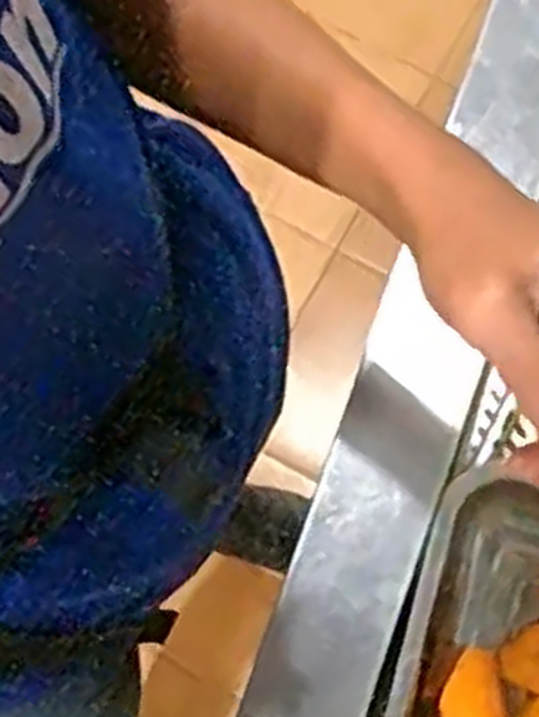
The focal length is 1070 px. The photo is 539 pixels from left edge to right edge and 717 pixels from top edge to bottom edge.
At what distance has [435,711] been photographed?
25.47 inches

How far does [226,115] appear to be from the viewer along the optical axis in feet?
1.47

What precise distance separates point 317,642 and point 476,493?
13.9cm

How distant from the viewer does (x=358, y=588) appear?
0.66 meters

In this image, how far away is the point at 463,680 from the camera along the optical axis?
0.65 meters

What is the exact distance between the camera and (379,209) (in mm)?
415

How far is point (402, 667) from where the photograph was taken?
25.41 inches

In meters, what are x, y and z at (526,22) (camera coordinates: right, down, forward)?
(0.173, -0.224, 0.721)

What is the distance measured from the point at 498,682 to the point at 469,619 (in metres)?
0.04

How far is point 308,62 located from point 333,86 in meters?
0.01

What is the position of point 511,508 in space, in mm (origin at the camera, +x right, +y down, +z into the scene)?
(155, 96, 671)

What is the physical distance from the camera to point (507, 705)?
2.083 ft

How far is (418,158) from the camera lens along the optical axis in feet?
1.30

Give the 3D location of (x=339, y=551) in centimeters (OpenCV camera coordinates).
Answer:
(4.4, 12.1, 66.4)

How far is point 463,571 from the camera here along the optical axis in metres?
0.67
